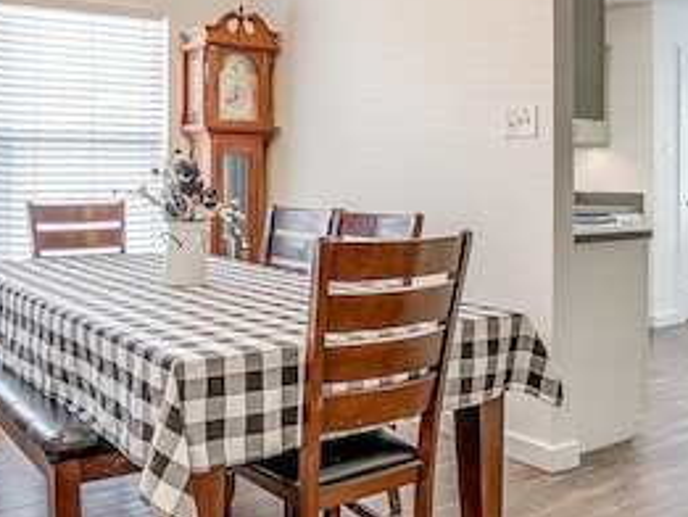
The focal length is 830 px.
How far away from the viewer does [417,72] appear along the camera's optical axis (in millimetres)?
3746

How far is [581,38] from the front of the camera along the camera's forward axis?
11.7ft

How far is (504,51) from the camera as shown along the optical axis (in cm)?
330

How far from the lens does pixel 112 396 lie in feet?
6.03

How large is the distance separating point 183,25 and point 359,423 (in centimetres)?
339

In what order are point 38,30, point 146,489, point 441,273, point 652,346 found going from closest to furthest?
point 146,489, point 441,273, point 38,30, point 652,346

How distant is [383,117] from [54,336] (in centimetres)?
225

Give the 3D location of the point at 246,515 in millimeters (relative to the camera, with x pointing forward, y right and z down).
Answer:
(2847, -331, 843)

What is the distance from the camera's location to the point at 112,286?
99.8 inches

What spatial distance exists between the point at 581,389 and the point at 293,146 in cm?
209

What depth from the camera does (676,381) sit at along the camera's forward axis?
479 centimetres

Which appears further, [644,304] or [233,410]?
[644,304]

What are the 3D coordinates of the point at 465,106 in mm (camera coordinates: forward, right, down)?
(3500, 504, -645)

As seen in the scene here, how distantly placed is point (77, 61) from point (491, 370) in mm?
3146

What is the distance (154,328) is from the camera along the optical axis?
1908 mm

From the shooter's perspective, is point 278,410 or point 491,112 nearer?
point 278,410

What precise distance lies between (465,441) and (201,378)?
97 cm

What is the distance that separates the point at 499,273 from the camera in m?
3.39

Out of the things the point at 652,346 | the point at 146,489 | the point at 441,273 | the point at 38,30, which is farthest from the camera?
the point at 652,346

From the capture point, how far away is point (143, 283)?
2.61m

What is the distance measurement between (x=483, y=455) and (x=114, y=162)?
3.01m

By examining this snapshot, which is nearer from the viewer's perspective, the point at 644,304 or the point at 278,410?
the point at 278,410

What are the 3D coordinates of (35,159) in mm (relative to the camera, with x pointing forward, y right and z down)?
(4328, -1646, -532)
